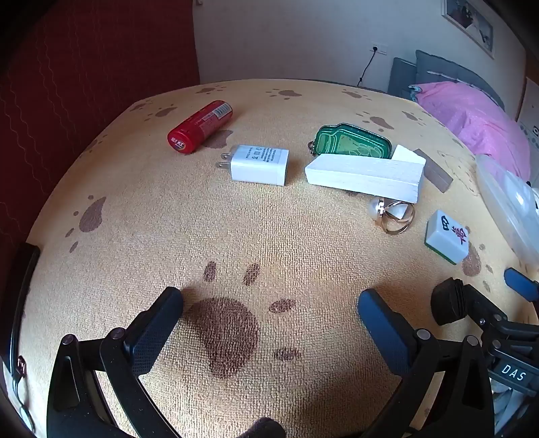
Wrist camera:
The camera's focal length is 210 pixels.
Would pushing the long white block at (x=365, y=176) away from the white charger send it rightward in this image? Answer: yes
Seen from the camera, does reaching the long white block at (x=365, y=176) from its left put the hand between the red tube and the long white block at (x=365, y=176)? Answer: yes
Reading the objects left to right like words in a sentence, does the pearl come before or after the white charger? Answer: after
In pixel coordinates where y counts downward from the top row, which of the white charger or the mahjong tile at (x=447, y=240) has the larger y value? Answer: the mahjong tile
If the mahjong tile at (x=447, y=240) were moved halfway toward the red tube, would it then be right of the red tube in the camera's view? Answer: yes
Would you need to subtract from the pearl's x-coordinate to reach the centre's x? Answer: yes
